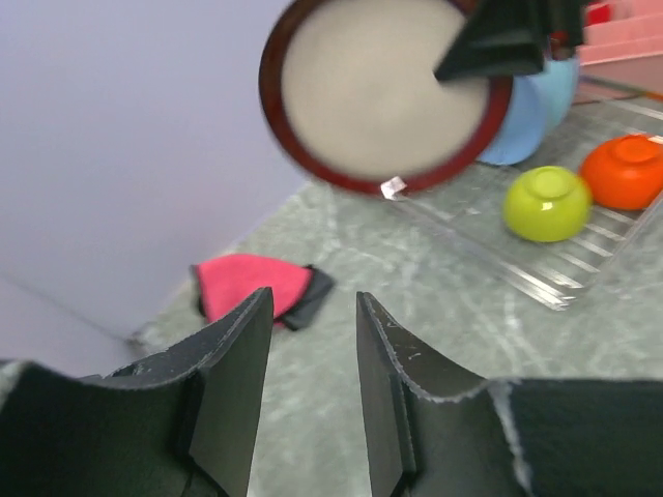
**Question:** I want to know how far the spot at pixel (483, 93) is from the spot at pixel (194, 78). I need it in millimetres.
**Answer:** 408 mm

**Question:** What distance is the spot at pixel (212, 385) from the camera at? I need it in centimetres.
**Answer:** 7.7 cm

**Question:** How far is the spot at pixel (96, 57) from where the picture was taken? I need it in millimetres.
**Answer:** 475 mm

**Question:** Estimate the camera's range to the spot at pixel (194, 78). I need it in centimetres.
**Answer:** 55.7 cm

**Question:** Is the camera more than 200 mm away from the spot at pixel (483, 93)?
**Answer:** Yes

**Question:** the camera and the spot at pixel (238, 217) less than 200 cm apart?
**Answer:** Yes

